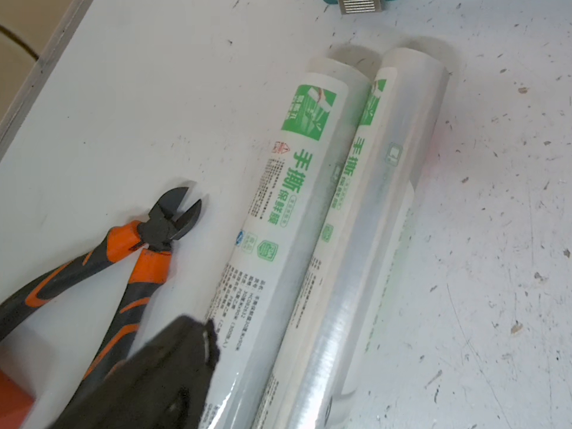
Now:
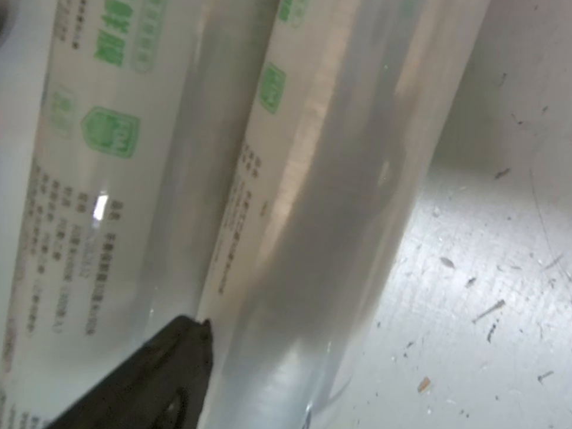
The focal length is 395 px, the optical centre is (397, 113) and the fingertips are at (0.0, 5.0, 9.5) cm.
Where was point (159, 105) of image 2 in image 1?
[287, 239]
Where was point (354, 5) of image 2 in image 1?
[359, 201]
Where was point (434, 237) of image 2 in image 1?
[400, 329]
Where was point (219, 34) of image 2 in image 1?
[309, 214]
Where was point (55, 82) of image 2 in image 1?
[248, 231]
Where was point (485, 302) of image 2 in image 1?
[430, 372]
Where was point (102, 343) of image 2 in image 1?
[242, 354]
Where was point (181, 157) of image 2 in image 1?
[289, 262]
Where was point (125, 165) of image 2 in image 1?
[270, 264]
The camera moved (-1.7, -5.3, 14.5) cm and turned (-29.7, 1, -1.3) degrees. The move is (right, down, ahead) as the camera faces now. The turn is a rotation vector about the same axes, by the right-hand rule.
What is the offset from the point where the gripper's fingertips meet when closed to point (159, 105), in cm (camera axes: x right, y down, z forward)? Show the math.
Same point in image 1: (287, 239)
Lens distortion: small
Without the rotation = (287, 239) rotated by (29.7, -1, 1.3) degrees = (282, 27)
Parallax in x = 282 - 159 = 123 px
Pixels from centre = 282 - 397 = -115 px
Depth = (focal length * move right - pixels from centre * move ahead) / parallax = (395 * (-1.7) - (-115) * 14.5) / 123 = (-671.5 - (-1667.5)) / 123 = 996 / 123 = 8.1 cm
Right of the camera = (x - centre x) * depth / focal length = (159 - 397) * 8.1 / 395 = -4.9 cm
Down from the camera = (y - centre y) * depth / focal length = (105 - 113) * 8.1 / 395 = -0.2 cm
Offset = (right, down, depth) - fingertips = (-4.9, -0.2, 8.1) - (0.0, 5.0, 9.5) = (-4.9, -5.2, -1.4) cm
Is that point where the fingertips would close? no
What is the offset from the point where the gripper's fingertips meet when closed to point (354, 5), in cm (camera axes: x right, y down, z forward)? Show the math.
Same point in image 1: (359, 201)
Lens distortion: small, but non-square pixels can throw off triangulation
Depth by eye ≈ 7.8 cm
Right of the camera ≈ -0.9 cm
Down from the camera ≈ -2.0 cm
Offset = (right, down, depth) - fingertips = (-0.9, -2.0, 7.8) - (0.0, 5.0, 9.5) = (-0.9, -7.0, -1.7) cm
Is that point where the fingertips would close? no
